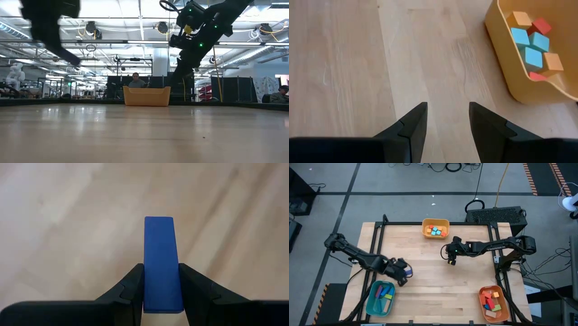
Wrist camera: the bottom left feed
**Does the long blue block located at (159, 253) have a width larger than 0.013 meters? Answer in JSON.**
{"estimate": true}

